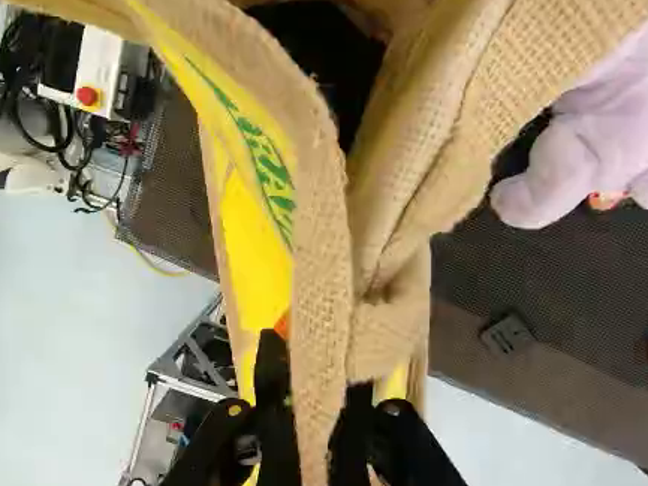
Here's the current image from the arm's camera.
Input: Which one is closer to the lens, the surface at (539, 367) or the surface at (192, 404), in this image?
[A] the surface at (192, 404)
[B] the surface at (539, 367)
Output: [B]
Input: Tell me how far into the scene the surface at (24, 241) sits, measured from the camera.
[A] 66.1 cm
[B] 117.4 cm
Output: [B]
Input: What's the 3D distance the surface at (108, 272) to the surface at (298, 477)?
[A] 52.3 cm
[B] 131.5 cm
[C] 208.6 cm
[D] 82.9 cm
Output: [B]
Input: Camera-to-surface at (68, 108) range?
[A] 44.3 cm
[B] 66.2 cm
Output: [B]
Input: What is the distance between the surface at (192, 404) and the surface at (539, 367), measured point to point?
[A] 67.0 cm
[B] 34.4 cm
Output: [A]
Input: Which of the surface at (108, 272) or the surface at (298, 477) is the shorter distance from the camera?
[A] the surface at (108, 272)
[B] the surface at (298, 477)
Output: [B]
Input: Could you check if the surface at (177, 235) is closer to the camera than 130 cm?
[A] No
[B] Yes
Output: [B]
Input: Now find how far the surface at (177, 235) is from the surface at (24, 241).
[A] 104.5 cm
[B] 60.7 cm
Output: [A]
